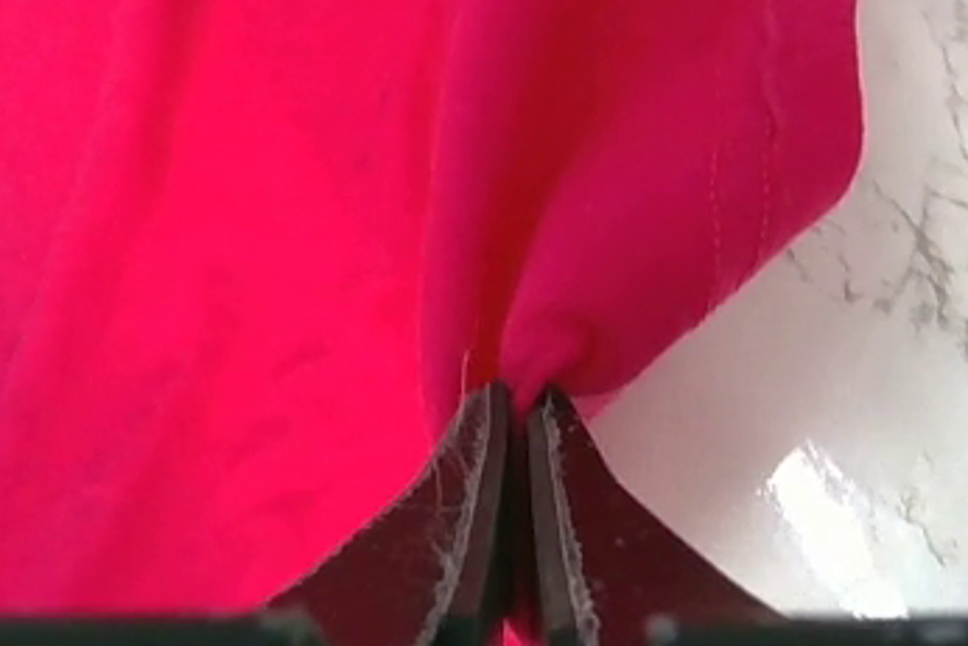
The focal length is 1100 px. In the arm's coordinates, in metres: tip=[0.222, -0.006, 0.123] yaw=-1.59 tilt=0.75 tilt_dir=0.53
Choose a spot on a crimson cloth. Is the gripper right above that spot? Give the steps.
Crimson cloth: pixel (222, 23)
Where the gripper would land: (591, 360)
Offset right in the picture ≈ -0.134 m
Offset up in the picture ≈ 0.048 m
Picture right, in the arm's axes = (cos(yaw), sin(yaw)) = (cos(-1.59), sin(-1.59)) = (-0.019, -1.000)
Picture up, in the arm's axes = (-sin(yaw), cos(yaw)) = (1.000, -0.019)
Move = offset right · picture right + offset up · picture up = -0.134 · (-0.019, -1.000) + 0.048 · (1.000, -0.019) = (0.051, 0.133) m
Goal = tip + move = (0.222, -0.006) + (0.051, 0.133) = (0.273, 0.127) m
Distance to move = √(0.051² + 0.133²) = 0.142 m
Lined up (within 0.02 m)? 0.142 ≥ 0.02, so no
